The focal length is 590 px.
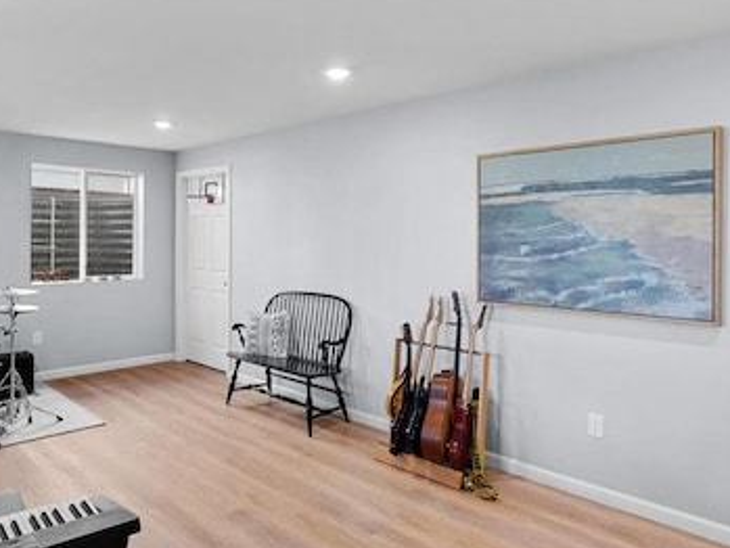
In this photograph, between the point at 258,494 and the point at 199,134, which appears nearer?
the point at 258,494

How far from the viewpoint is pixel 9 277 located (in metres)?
5.16

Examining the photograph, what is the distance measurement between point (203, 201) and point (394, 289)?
2.81 m

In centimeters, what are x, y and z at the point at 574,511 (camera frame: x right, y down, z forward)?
(104, 120, 326)

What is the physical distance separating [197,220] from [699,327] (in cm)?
472

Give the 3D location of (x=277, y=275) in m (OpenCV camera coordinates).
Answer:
(-0.80, 0.00, 5.18)

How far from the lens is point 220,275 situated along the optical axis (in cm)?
590

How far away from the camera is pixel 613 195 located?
125 inches

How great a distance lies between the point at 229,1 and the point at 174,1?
0.22 m

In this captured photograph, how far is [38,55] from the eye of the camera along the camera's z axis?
2.85 m

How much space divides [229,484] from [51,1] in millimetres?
2620

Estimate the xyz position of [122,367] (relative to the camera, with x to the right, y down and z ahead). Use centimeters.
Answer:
(-255, 96, 601)

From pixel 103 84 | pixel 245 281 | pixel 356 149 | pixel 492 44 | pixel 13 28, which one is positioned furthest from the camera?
pixel 245 281

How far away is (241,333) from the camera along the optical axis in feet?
17.2

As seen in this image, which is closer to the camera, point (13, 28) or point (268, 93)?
point (13, 28)

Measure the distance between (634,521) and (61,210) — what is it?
5.32 m

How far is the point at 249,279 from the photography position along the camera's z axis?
17.9ft

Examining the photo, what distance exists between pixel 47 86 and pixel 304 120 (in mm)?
1916

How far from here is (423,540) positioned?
289 cm

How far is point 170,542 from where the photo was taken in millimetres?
2745

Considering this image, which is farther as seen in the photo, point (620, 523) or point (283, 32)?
point (620, 523)

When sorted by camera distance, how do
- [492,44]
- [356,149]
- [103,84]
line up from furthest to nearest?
[356,149] > [103,84] > [492,44]

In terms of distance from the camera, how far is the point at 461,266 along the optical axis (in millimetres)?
3851
